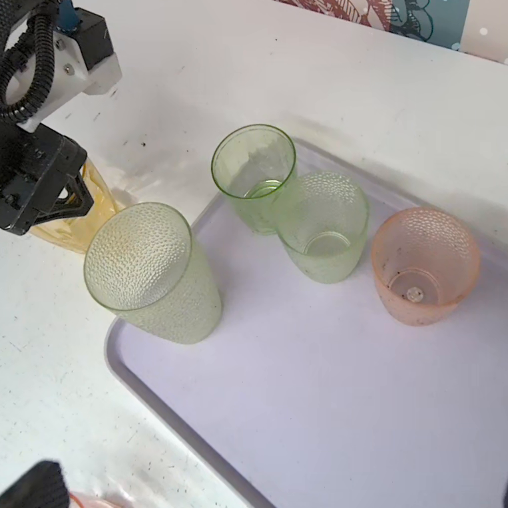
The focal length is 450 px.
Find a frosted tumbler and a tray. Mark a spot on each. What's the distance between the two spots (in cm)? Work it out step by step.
Frosted tumbler: at (423, 244), depth ≈ 36.5 cm
Tray: at (365, 425), depth ≈ 34.5 cm
Gap across the image ≈ 13.8 cm
Depth gap = 36.5 − 34.5 = 2.0 cm
Straight-line distance = √(gap across the image² + depth gap²) = √(13.8² + 2.0²) = 13.9 cm
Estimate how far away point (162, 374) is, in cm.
38.8
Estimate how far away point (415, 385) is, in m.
0.353
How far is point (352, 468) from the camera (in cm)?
33.3
